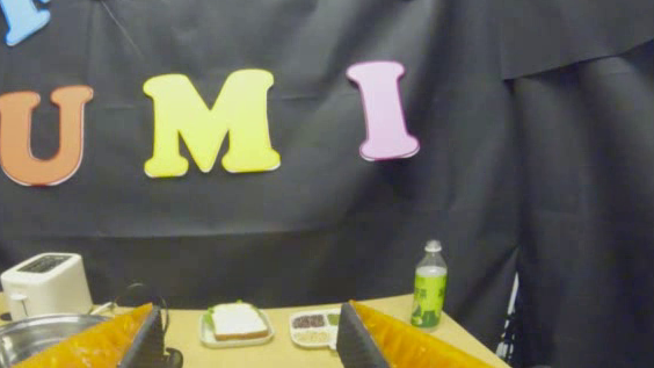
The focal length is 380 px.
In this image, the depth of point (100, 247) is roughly 0.87 m.
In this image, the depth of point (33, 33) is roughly 0.75 m.
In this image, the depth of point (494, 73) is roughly 1.07 m.
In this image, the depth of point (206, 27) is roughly 0.96 m.
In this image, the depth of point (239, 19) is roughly 0.97 m.
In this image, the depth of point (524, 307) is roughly 1.01 m.
